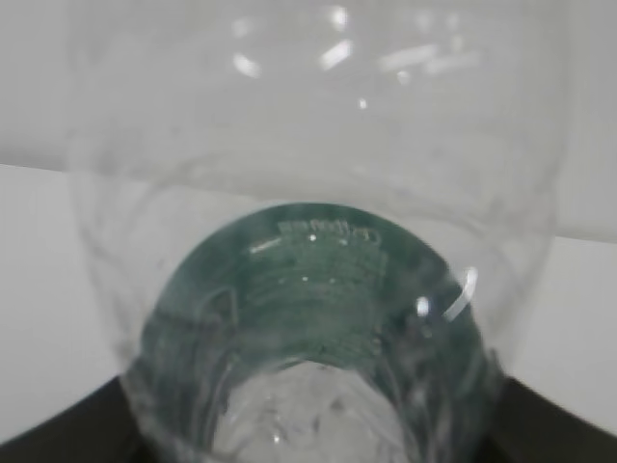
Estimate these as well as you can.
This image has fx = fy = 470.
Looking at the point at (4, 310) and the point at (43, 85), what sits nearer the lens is the point at (4, 310).
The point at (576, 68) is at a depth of 345 mm.
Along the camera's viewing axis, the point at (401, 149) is 381 mm out.
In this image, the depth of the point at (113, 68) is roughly 364 mm.
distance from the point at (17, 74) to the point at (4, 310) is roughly 205 mm
